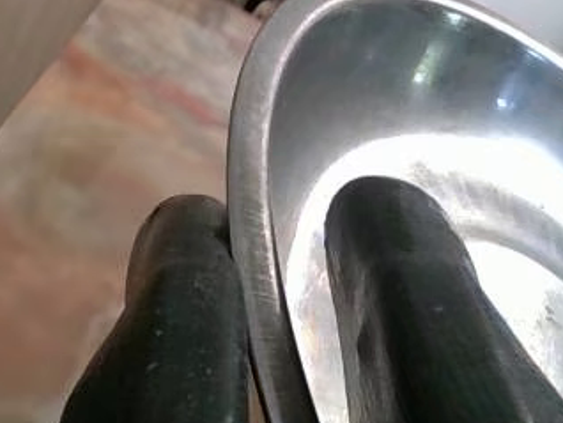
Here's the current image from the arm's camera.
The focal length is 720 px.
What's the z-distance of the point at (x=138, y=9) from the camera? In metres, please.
roughly 0.63m
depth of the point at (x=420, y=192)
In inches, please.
roughly 4in
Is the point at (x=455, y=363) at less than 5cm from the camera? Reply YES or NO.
NO
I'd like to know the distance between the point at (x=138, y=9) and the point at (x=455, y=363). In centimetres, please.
roughly 61cm
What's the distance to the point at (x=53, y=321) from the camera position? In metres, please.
roughly 0.26m
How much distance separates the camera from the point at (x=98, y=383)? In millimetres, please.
roughly 63mm
